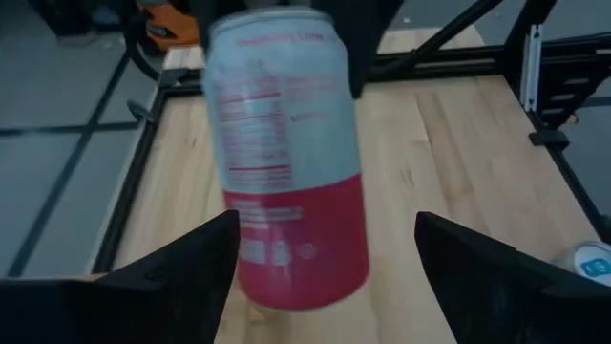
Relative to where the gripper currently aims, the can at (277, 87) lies 2.0 centimeters left and 4.7 centimeters up.
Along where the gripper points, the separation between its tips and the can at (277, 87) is 1.2 centimeters.
